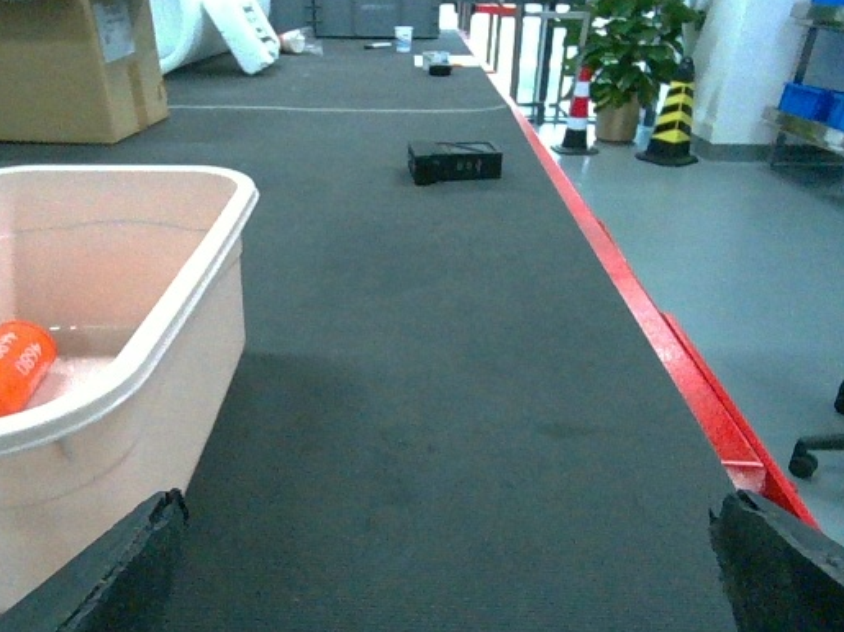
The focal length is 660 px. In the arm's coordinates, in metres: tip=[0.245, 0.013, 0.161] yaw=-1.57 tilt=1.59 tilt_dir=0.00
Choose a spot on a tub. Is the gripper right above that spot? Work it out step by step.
Tub: at (187, 305)
Going straight down, the gripper lands: below the picture
Gap right in the picture ≈ -0.111 m
Gap up in the picture ≈ 0.223 m
Picture right, in the arm's axes = (cos(yaw), sin(yaw)) = (cos(-1.57), sin(-1.57)) = (0.001, -1.000)
Picture up, in the arm's axes = (-sin(yaw), cos(yaw)) = (1.000, 0.001)
Move = gap right * picture right + gap up * picture up = -0.111 * (0.001, -1.000) + 0.223 * (1.000, 0.001) = (0.223, 0.111) m
New position = tip + move = (0.245, 0.013) + (0.223, 0.111) = (0.468, 0.124) m
Distance to move = sqrt(0.223^2 + 0.111^2) = 0.249 m
Lined up (within 0.02 m)? 0.249 >= 0.02, so no
